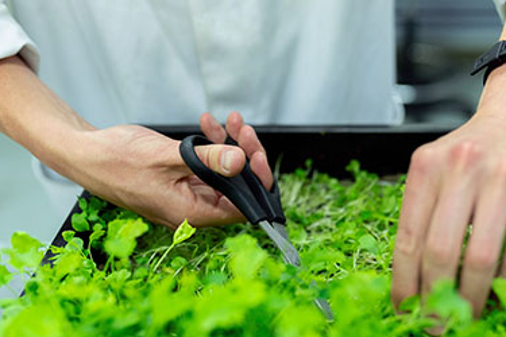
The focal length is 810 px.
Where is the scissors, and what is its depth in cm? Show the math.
Pixel: (250, 202)
Opposite edges: (190, 135), (332, 321)
Size in the image = sqrt((332 - 190)^2 + (321 - 135)^2) = 234 px
True size ≈ 17.3 cm
Distance from the camera = focal length * true size / size in the image = 810 * 17.3 / 234 = 59.9 cm
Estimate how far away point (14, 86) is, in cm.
65.6
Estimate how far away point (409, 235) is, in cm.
49.3
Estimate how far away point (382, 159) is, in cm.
72.7
